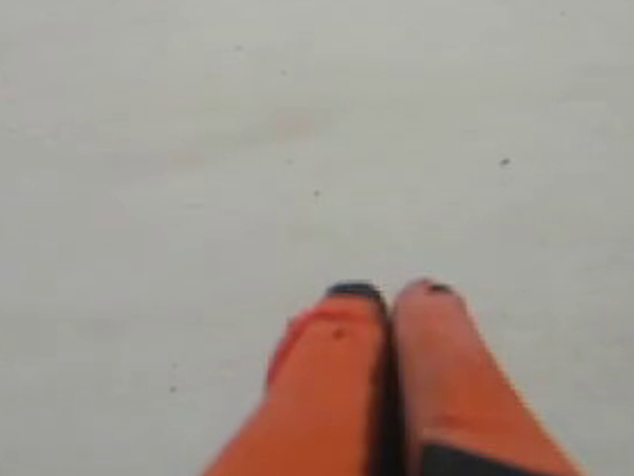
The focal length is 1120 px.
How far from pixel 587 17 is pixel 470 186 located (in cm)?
17.9

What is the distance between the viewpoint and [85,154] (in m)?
0.513

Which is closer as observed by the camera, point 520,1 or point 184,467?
point 184,467

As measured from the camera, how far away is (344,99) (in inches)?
21.41

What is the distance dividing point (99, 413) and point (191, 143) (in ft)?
0.531

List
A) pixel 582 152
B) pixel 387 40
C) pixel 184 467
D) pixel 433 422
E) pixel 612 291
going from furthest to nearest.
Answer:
pixel 387 40 > pixel 582 152 > pixel 612 291 > pixel 184 467 > pixel 433 422

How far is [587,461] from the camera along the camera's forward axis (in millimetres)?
364

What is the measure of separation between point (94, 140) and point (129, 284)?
0.106m

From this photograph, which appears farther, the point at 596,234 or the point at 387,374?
the point at 596,234

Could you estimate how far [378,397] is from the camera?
9.7cm

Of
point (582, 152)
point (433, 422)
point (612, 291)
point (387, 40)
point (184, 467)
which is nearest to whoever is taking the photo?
point (433, 422)

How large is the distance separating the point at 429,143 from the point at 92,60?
18.9 cm

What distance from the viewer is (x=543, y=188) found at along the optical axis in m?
0.478

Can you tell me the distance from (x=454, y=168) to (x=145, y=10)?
22.9 cm

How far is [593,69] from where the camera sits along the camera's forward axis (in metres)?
0.559

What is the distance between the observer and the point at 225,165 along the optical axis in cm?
50.1

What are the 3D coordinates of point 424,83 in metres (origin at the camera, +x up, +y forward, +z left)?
(0.076, 0.554, -0.053)

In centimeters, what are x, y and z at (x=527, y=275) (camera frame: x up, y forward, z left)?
(-1.4, 43.5, -8.1)

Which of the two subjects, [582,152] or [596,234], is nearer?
[596,234]

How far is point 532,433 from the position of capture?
0.091 metres

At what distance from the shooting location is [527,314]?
418 millimetres

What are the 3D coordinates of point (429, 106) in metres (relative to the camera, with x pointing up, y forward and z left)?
(0.062, 0.536, -0.054)

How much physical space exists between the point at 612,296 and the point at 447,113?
14.1 cm
